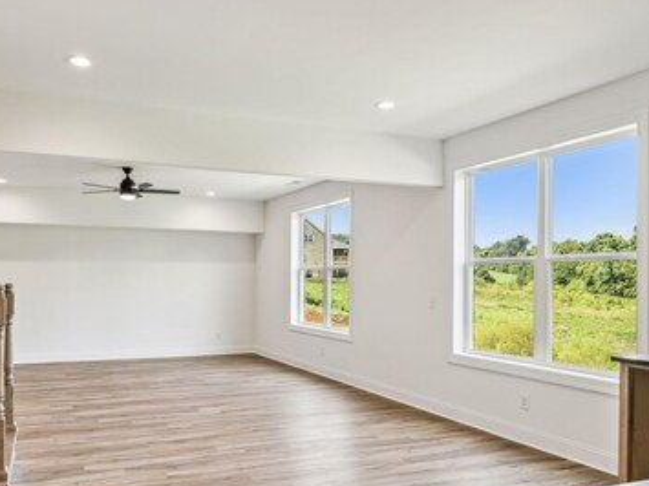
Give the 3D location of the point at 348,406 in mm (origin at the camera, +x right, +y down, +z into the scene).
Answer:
(227, 1710, 5896)

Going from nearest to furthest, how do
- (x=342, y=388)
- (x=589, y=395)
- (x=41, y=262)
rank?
(x=589, y=395)
(x=342, y=388)
(x=41, y=262)

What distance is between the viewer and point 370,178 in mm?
5369

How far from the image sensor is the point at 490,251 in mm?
5359

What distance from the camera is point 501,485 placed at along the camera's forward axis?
375 centimetres

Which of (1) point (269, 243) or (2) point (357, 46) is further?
(1) point (269, 243)

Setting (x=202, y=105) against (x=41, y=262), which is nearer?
(x=202, y=105)

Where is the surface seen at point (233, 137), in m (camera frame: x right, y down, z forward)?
(-0.77, -0.86, 4.72)

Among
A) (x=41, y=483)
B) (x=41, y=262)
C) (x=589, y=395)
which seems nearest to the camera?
(x=41, y=483)

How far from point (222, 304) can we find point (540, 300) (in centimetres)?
594

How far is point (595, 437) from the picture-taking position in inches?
166

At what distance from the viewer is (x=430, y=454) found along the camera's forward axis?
14.3 feet

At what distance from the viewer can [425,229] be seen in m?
5.95

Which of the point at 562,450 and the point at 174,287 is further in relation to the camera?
the point at 174,287

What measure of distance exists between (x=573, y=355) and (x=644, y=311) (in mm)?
723

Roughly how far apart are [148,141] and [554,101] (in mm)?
3103

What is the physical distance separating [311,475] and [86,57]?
3.07 meters

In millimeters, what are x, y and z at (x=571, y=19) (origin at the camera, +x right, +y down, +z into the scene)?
(1254, -1150, 3240)

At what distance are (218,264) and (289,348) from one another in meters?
2.04

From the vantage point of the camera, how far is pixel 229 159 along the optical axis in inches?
184

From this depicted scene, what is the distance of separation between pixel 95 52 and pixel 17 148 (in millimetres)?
1135

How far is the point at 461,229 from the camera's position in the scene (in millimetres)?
5583

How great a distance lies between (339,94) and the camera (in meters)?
4.29
